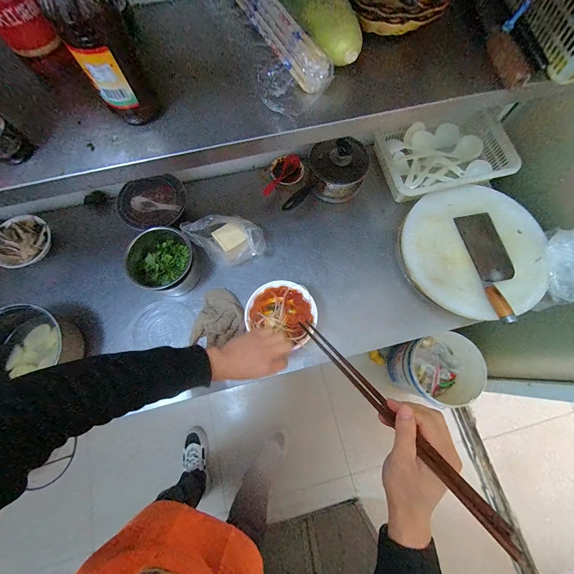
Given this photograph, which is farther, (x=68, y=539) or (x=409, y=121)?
(x=68, y=539)

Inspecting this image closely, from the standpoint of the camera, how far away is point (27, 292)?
2.345 ft

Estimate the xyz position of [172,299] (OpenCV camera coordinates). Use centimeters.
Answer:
(-29.8, 3.3, 71.1)

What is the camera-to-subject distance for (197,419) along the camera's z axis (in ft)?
4.554

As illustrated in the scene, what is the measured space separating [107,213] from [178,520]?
2.687ft

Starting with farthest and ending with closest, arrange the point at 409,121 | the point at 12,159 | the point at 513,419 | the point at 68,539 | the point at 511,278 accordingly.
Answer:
1. the point at 513,419
2. the point at 68,539
3. the point at 409,121
4. the point at 511,278
5. the point at 12,159

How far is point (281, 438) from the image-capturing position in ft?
4.212

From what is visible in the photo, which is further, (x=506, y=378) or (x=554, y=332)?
(x=506, y=378)

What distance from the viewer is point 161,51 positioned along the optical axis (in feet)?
1.477

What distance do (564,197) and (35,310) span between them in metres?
1.364

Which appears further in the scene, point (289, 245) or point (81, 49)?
point (289, 245)

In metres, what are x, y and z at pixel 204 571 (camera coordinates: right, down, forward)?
(-0.173, 0.594, 0.571)

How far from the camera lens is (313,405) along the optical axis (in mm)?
1370

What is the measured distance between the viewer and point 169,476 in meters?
1.345

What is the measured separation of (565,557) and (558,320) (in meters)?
1.350

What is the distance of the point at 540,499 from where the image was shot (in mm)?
1330

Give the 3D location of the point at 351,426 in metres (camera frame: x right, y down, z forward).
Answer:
(0.316, 0.691, 1.350)

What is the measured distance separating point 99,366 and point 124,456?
1.314 meters

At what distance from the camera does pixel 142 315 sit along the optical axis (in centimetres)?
69.6

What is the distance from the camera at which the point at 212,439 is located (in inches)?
53.68

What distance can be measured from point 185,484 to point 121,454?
44.4cm

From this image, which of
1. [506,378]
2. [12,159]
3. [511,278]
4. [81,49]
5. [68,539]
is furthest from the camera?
[68,539]

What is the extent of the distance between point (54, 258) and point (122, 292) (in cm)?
21.7
